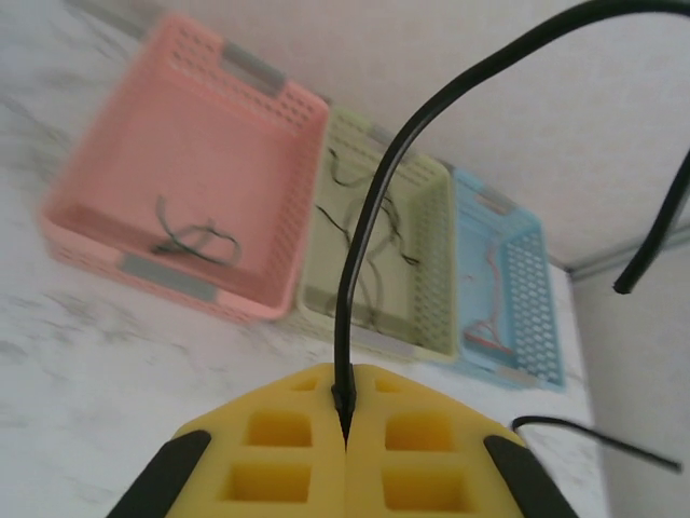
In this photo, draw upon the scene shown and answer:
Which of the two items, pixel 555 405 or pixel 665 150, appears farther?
pixel 555 405

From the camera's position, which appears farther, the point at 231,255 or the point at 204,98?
the point at 204,98

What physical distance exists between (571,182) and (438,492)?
0.744m

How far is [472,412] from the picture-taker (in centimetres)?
7.1

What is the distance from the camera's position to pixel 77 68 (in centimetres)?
45.3

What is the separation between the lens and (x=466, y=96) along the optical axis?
56.6cm

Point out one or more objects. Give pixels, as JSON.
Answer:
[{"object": "black cable", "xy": [343, 324]}]

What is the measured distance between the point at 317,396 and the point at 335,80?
55.9 centimetres

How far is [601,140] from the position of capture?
0.606 m

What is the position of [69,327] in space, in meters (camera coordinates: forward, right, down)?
(0.360, -0.236, 0.060)

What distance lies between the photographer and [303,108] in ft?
1.724

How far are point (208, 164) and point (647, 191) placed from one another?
27.20 inches

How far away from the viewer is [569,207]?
29.38 inches

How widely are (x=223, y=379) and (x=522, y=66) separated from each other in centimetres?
50.4

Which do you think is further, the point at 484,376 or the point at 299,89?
the point at 484,376

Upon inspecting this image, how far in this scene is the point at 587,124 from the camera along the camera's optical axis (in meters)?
0.583

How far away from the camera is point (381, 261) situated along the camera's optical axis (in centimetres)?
58.5

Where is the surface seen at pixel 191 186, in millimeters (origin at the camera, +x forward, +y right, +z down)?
(470, -170, -81)
